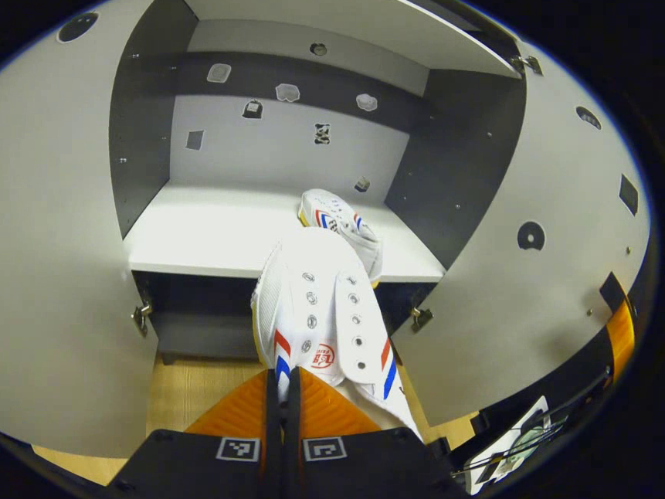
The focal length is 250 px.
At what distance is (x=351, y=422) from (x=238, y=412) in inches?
1.69

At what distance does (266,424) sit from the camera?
0.064m

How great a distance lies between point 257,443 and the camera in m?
0.050

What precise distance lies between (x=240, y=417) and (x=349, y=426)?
4.0cm

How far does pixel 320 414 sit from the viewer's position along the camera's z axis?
0.074 metres

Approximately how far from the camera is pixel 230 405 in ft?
0.236

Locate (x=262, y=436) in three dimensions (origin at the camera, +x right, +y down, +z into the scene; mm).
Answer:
(-18, 69, 56)

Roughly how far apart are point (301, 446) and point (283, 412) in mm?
24

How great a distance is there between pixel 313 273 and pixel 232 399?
10.5cm

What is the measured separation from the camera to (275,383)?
96mm

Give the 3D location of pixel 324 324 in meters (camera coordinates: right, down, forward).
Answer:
(-0.004, 0.050, 0.142)

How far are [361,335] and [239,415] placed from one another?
0.293ft

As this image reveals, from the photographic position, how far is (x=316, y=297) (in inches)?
5.98

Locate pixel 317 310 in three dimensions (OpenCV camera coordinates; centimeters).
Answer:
(-0.9, 4.2, 14.6)

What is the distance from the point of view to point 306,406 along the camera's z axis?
7.9 cm

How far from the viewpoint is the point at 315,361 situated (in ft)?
0.414

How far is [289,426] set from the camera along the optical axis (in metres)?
0.064
